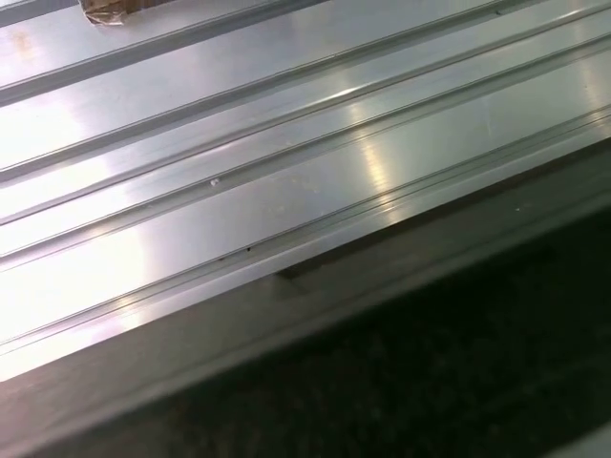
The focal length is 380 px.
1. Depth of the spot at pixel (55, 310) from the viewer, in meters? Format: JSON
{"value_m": 0.192}
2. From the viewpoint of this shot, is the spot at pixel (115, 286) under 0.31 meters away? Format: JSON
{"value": true}
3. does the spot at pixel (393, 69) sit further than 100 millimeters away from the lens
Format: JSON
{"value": true}
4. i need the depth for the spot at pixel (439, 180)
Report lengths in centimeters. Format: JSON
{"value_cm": 21.6}
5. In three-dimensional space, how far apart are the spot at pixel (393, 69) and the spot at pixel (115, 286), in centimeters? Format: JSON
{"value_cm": 19.2}
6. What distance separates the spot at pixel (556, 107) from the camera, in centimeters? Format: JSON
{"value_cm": 22.3}
